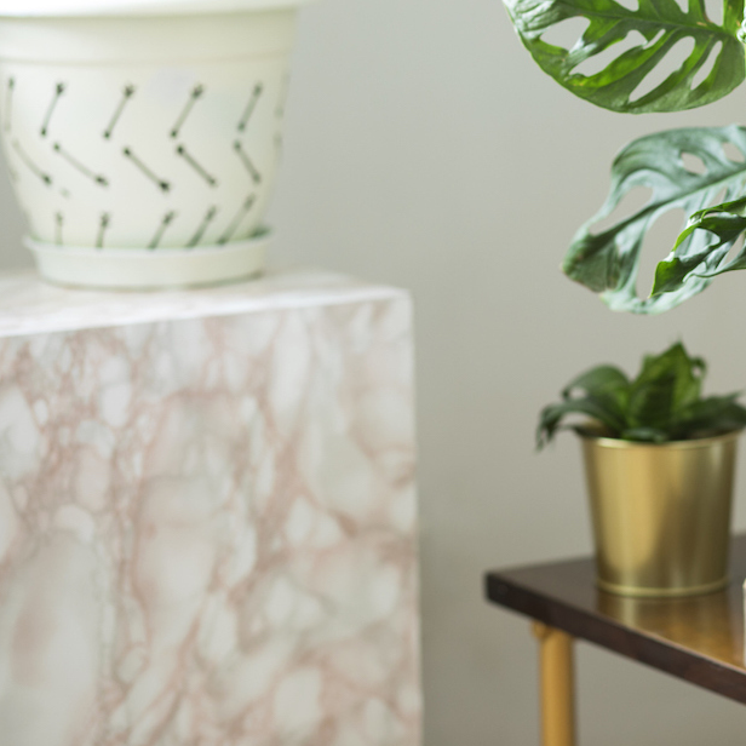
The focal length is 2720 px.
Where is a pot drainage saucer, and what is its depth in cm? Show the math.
Location: (149, 265)
Edge pixels: (38, 265), (265, 263)
Span in the image = sqrt((265 - 38)^2 + (265 - 263)^2) = 227 px
True span ≈ 14.3 cm
Depth = focal length * true span / span in the image = 2720 * 14.3 / 227 = 171.3 cm
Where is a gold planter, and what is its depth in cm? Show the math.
Location: (660, 514)
Edge pixels: (658, 445), (663, 595)
Span in the image = sqrt((663 - 658)^2 + (595 - 445)^2) = 150 px
True span ≈ 9.5 cm
Depth = focal length * true span / span in the image = 2720 * 9.5 / 150 = 172.3 cm
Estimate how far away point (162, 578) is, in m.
1.628
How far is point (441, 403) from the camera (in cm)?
220.1
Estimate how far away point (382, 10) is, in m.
2.121
